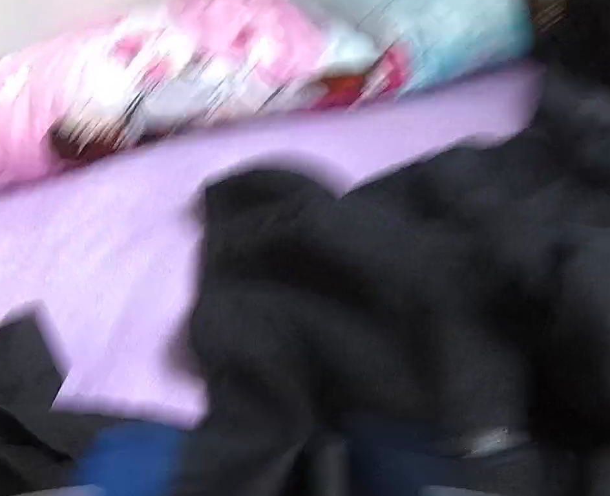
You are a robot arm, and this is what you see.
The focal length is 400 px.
Behind the spot at (x=409, y=354), at a greater camera distance, sits the spot at (x=162, y=364), by 2 inches.
The depth of the spot at (x=500, y=22) is 19 inches.
Weighing the spot at (x=145, y=403) against the spot at (x=592, y=258) for camera distance, the nearer is the spot at (x=592, y=258).
The spot at (x=565, y=427) lies at roughly 6 inches from the camera.
